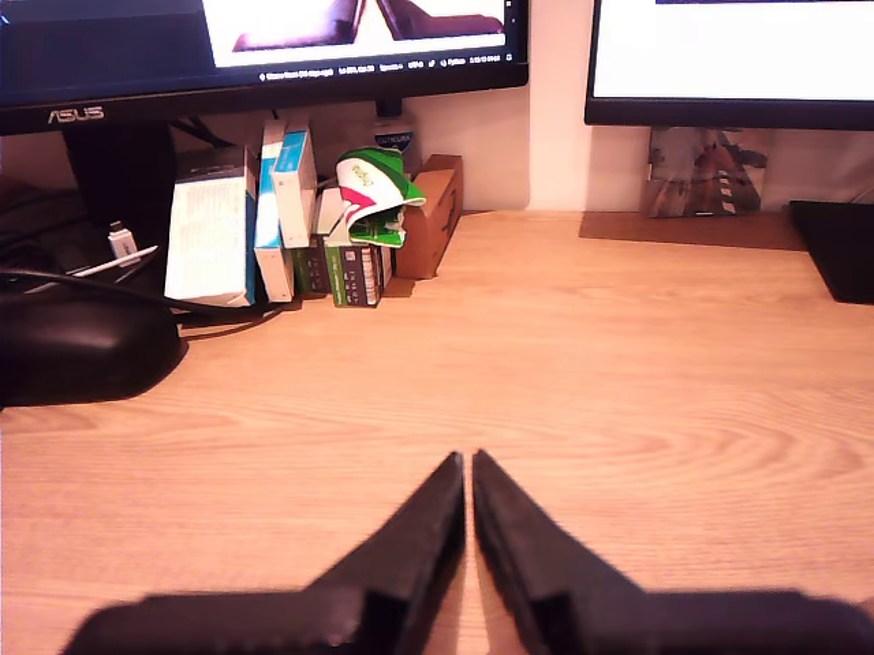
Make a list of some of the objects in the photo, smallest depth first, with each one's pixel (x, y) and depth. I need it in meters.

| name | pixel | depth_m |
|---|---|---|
| black case | [78, 348] | 0.340 |
| black computer monitor | [64, 63] | 0.384 |
| white and blue box | [294, 175] | 0.387 |
| black cable | [193, 307] | 0.389 |
| white and blue box | [275, 261] | 0.401 |
| black computer monitor | [667, 63] | 0.415 |
| green and white packet | [385, 228] | 0.418 |
| white and blue box | [212, 228] | 0.426 |
| brown cardboard box | [429, 228] | 0.453 |
| white USB connector | [122, 242] | 0.459 |
| black cable | [25, 254] | 0.466 |
| black monitor stand | [124, 173] | 0.488 |
| black monitor stand | [839, 238] | 0.504 |

